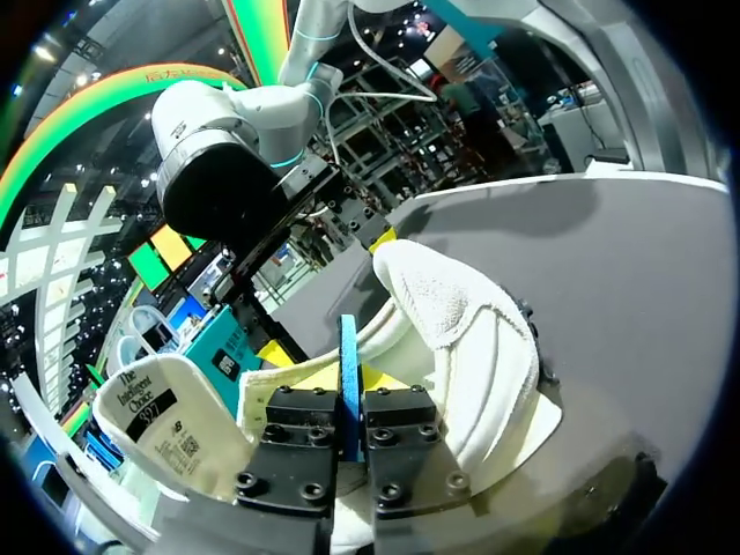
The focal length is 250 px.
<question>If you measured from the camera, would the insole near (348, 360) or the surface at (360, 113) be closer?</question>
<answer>The insole near (348, 360).</answer>
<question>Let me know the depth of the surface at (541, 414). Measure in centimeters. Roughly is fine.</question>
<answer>8 centimeters.</answer>
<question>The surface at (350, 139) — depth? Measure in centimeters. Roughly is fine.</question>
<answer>212 centimeters.</answer>
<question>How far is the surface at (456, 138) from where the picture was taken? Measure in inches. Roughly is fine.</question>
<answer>88 inches.</answer>
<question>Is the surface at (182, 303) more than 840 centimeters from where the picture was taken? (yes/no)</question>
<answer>No.</answer>
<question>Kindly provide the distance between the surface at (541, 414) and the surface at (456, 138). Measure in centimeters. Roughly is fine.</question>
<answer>284 centimeters.</answer>
